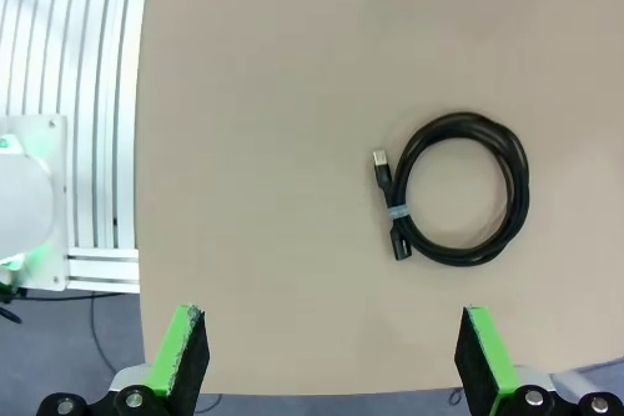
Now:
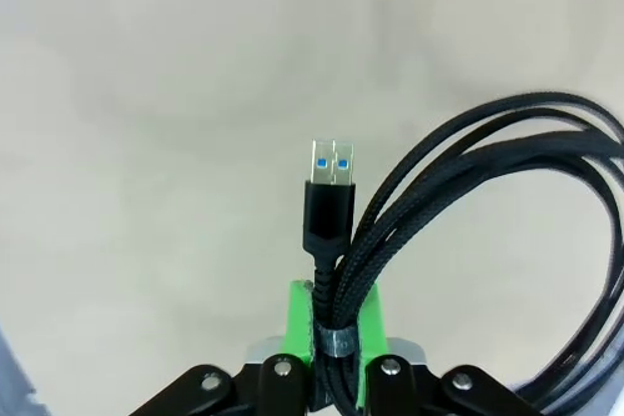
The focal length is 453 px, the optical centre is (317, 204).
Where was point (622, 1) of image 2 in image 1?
[602, 70]
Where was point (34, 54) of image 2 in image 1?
[258, 42]
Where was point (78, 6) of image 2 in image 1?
[295, 22]
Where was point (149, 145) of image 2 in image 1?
[323, 115]
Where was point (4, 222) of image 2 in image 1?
[190, 153]
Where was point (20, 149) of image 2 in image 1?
[227, 101]
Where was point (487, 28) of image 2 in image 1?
[523, 78]
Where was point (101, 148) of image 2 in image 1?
[290, 111]
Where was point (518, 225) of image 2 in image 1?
[546, 213]
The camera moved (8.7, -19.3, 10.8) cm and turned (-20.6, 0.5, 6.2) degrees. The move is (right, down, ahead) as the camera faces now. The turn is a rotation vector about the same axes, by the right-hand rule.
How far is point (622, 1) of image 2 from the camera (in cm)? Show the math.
In image 1: (602, 70)
Lens distortion: too large to triangulate
Depth ≈ 24.8 cm
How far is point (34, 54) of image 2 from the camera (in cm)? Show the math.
In image 1: (258, 42)
Lens distortion: too large to triangulate
Depth ≈ 22.6 cm
